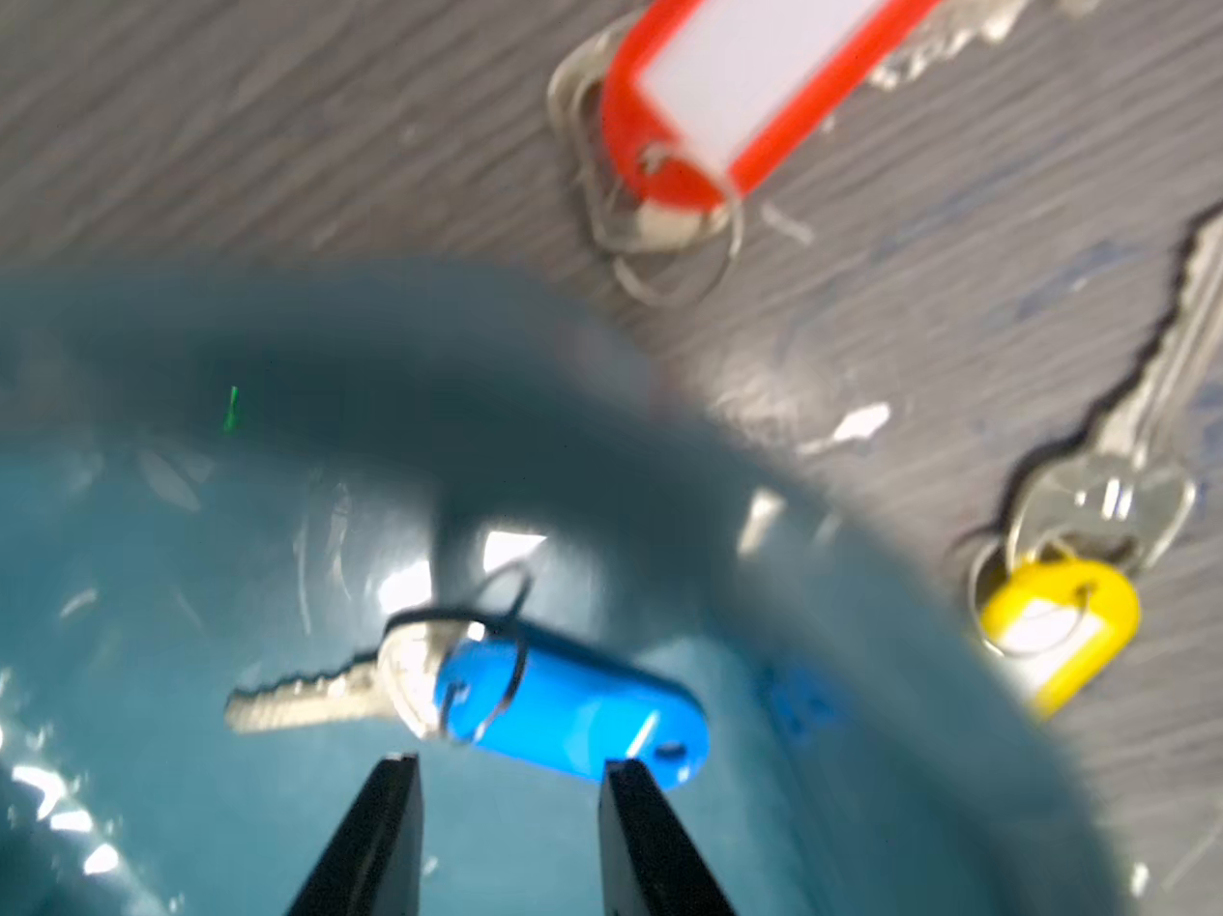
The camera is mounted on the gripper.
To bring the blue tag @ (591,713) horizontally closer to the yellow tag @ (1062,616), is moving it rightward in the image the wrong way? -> No.
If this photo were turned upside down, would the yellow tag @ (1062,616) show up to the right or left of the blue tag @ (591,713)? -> Left.
